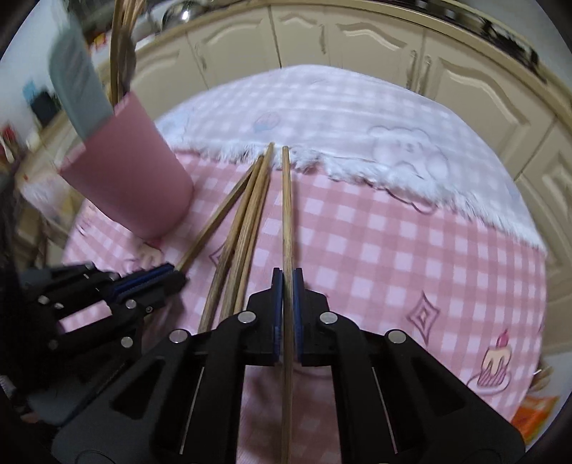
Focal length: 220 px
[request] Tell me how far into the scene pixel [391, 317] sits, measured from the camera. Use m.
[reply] Roughly 0.118 meters from the viewpoint.
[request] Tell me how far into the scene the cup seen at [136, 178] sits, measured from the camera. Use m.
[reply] Roughly 0.124 meters from the viewpoint.
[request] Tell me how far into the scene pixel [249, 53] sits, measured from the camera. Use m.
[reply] Roughly 0.883 meters from the viewpoint.
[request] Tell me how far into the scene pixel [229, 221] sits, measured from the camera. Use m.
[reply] Roughly 0.169 meters from the viewpoint.
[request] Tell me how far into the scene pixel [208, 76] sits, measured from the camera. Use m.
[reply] Roughly 0.865 meters from the viewpoint.
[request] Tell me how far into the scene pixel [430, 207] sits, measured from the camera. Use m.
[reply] Roughly 0.147 meters from the viewpoint.
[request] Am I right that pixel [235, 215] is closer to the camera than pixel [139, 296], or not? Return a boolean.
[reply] False
